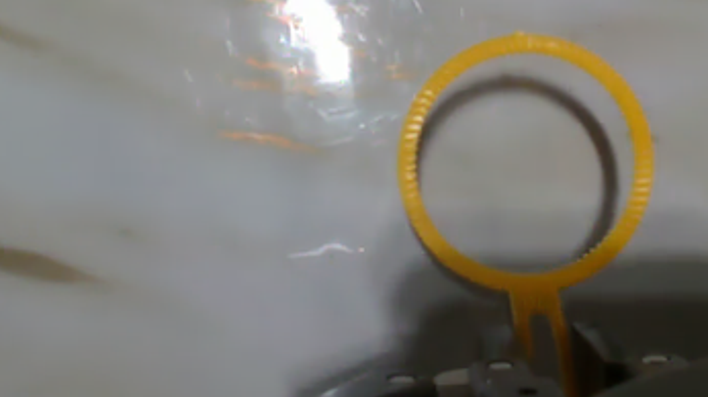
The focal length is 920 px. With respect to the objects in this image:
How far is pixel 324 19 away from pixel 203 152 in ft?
0.166

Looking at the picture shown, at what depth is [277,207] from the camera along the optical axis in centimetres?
26.1

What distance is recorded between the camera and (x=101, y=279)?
0.263 meters

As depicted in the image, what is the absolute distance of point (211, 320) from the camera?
26.3cm

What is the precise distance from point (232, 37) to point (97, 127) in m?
0.045

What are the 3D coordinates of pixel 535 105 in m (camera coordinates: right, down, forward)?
(0.051, -0.026, 0.258)

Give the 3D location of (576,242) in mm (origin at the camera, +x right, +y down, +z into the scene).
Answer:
(63, 12, 260)

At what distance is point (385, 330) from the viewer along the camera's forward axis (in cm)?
26.2

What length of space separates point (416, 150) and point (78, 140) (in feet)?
0.310

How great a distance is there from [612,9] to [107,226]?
154 mm

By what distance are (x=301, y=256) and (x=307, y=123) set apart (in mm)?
37

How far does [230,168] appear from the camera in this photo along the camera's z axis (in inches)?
10.27

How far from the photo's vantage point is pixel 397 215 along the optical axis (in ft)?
0.855

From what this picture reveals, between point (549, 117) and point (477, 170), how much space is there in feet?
0.083

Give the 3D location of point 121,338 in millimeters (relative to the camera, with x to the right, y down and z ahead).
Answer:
(-64, 39, 264)

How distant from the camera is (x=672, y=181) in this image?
0.259 m

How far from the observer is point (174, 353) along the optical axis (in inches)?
10.38

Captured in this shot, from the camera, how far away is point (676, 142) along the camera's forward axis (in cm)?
25.8
